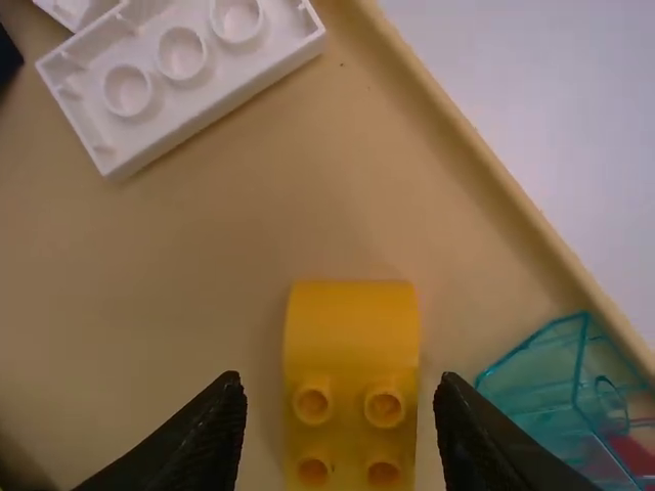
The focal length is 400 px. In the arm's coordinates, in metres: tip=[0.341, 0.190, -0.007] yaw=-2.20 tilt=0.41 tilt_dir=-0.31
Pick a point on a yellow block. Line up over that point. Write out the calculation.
Yellow block: at (350, 339)
Going straight down, the gripper lands at: (338, 394)
Error right in the image: about 0.003 m
Error up in the image: about 0.016 m
Image right, in the arm's axes = (cos(yaw), sin(yaw)) = (cos(-2.20), sin(-2.20)) = (-0.589, -0.808)
Image up, in the arm's axes = (-sin(yaw), cos(yaw)) = (0.808, -0.589)
Move = error right * image right + error up * image up = 0.003 * (-0.589, -0.808) + 0.016 * (0.808, -0.589) = (0.011, -0.012) m
Target = tip + move = (0.341, 0.190) + (0.011, -0.012) = (0.352, 0.178) m
Length of the move = sqrt(0.011^2 + (-0.012)^2) = 0.016 m
Lined up before the move (within 0.02 m)? 0.016 < 0.02, so yes
